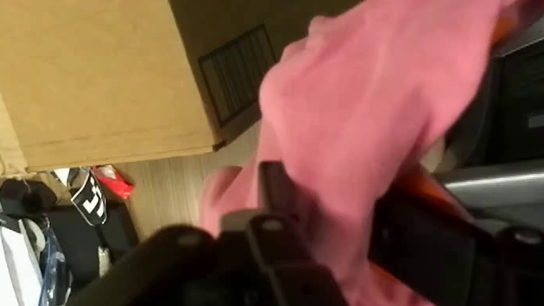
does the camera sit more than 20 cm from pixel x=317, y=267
nope
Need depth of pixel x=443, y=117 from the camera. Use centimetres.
15 cm
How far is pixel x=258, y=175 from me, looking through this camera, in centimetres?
16 cm
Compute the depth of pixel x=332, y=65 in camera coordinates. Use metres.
0.16 m
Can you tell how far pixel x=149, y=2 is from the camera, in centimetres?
27 cm
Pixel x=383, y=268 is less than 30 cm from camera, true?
yep
